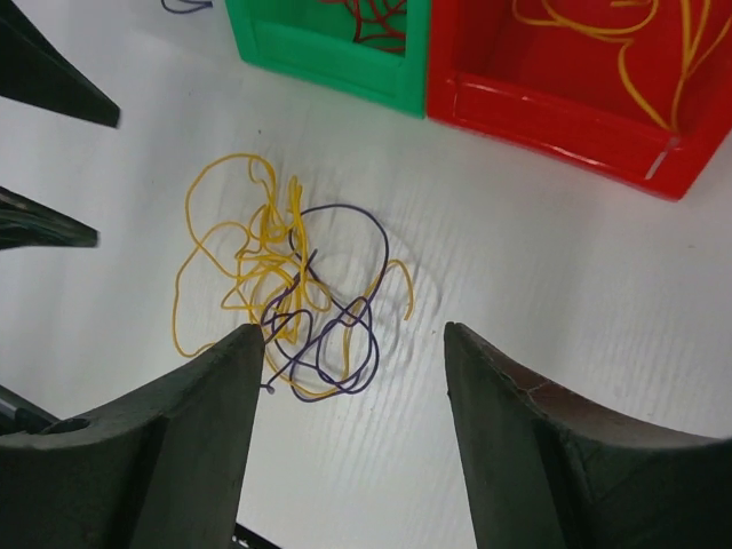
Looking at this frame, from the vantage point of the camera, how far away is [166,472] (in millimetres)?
75

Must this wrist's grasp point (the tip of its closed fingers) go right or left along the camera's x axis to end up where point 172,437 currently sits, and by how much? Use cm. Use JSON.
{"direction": "left", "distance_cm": 2.6}

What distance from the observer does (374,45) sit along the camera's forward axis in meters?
0.28

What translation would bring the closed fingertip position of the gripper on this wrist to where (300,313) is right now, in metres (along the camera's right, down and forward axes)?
(-0.036, 0.007, 0.154)

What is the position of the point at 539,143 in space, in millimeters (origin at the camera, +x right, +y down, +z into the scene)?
(78, -59, 223)

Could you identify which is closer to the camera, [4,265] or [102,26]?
[102,26]

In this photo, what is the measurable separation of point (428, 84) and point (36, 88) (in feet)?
0.60

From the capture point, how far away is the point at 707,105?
0.597 feet

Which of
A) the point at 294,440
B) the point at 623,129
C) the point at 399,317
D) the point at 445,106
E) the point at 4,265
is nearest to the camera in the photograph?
the point at 623,129

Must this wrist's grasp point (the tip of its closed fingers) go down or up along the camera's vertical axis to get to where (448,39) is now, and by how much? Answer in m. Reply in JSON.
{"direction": "up", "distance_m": 0.117}

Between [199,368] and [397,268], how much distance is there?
0.616 ft

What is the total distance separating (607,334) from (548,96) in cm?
11.6

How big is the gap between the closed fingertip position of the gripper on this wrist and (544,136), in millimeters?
135

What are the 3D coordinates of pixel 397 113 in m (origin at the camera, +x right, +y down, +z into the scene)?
(0.018, -0.092, 0.284)

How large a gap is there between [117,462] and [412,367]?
0.23 meters

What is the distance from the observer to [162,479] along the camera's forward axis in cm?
7.4

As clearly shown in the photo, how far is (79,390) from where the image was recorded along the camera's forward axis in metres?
0.38

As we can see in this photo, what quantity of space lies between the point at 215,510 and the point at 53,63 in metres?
0.21

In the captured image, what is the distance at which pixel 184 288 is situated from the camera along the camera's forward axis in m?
0.34

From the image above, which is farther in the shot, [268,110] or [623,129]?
[268,110]

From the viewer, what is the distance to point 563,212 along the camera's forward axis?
0.25 meters

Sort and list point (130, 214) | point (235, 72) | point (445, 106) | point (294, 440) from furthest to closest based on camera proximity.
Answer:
point (130, 214)
point (235, 72)
point (294, 440)
point (445, 106)

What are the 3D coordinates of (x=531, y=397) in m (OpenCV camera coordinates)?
(0.029, 0.022, 0.088)

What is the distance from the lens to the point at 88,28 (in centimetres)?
38.2

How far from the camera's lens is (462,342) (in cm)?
12.4

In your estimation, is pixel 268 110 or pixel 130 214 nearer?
pixel 268 110

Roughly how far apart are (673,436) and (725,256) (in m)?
0.20
